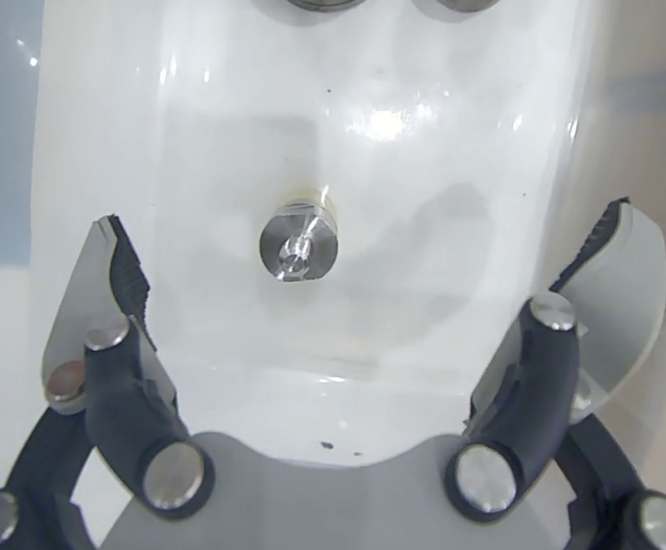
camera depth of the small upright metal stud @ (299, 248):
128 millimetres.
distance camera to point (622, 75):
137 millimetres.
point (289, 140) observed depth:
164 millimetres.
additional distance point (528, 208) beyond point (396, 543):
115 millimetres.
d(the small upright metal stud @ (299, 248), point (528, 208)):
106 millimetres.
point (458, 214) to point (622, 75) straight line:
82 millimetres.
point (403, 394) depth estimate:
204 millimetres.
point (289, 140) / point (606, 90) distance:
128 millimetres.
